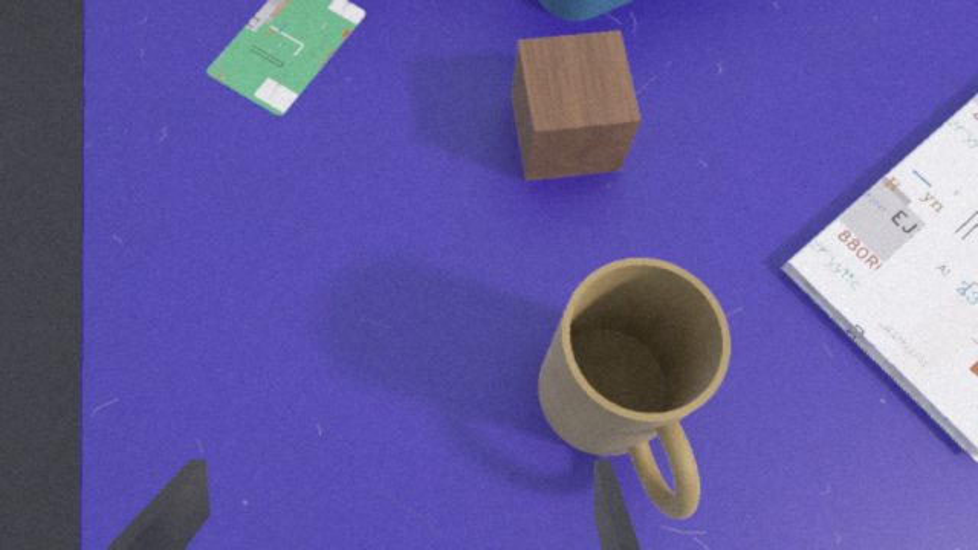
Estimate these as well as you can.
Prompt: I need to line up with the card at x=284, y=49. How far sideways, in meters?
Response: Maybe 0.107 m to the left.

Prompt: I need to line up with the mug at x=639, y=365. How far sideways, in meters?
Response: Maybe 0.091 m to the right.

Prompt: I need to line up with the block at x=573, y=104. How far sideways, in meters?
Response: Maybe 0.056 m to the right.

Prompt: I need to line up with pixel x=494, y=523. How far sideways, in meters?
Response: Maybe 0.017 m to the right.

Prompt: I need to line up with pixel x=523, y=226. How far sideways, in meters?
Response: Maybe 0.032 m to the right.

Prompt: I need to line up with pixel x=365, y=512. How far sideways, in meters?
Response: Maybe 0.045 m to the left.

